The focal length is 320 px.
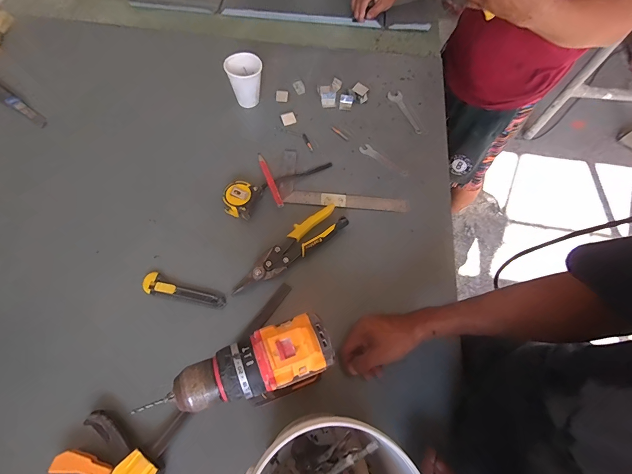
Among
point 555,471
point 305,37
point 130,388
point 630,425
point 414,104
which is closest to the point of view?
point 630,425

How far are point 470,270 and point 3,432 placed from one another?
166.2cm

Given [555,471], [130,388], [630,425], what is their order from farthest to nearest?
[130,388] → [555,471] → [630,425]

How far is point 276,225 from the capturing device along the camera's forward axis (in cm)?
59.5

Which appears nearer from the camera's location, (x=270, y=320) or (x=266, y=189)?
(x=270, y=320)

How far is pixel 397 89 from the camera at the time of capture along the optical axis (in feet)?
2.590

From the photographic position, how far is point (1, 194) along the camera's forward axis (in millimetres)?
788

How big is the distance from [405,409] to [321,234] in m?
0.307

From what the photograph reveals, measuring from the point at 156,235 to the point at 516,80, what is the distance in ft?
3.223

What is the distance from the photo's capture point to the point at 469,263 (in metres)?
1.582

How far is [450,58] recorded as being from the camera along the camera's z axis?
92.4 cm

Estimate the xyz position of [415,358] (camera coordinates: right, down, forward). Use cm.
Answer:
(15.9, 19.7, 52.3)

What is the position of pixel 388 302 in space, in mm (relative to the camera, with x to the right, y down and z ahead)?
(125, 116, 567)

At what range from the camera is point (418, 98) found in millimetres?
778

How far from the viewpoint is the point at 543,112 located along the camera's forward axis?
6.015ft

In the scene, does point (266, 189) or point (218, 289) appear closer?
point (218, 289)

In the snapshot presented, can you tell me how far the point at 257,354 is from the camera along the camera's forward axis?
0.287 metres

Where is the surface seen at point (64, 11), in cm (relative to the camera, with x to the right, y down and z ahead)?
(-69.0, -61.5, 85.1)

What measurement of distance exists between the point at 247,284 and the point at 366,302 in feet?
0.695

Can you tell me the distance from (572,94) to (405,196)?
1.656 m

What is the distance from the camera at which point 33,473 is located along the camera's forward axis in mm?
487

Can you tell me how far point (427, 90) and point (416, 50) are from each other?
146 millimetres

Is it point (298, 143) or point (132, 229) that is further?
point (298, 143)
